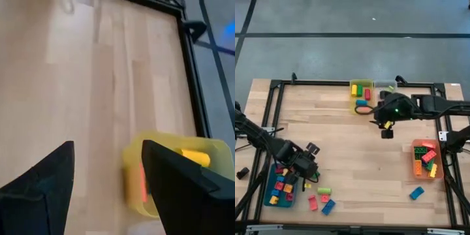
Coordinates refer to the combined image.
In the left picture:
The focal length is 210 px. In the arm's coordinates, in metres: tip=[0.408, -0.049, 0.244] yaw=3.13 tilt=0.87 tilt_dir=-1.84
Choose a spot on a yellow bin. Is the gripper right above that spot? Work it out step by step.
Yellow bin: at (221, 161)
Where the gripper would land: (46, 201)
Offset right in the picture ≈ 0.302 m
Offset up in the picture ≈ 0.074 m
Picture right, in the arm's axes = (cos(yaw), sin(yaw)) = (cos(3.13), sin(3.13)) = (-1.000, 0.012)
Picture up, in the arm's axes = (-sin(yaw), cos(yaw)) = (-0.012, -1.000)
Move = offset right · picture right + offset up · picture up = 0.302 · (-1.000, 0.012) + 0.074 · (-0.012, -1.000) = (-0.303, -0.070) m
Target = tip + move = (0.408, -0.049) + (-0.303, -0.070) = (0.105, -0.119) m
Distance to move = √((-0.303)² + (-0.070)²) = 0.311 m
Lined up (within 0.02 m)? 0.311 ≥ 0.02, so no
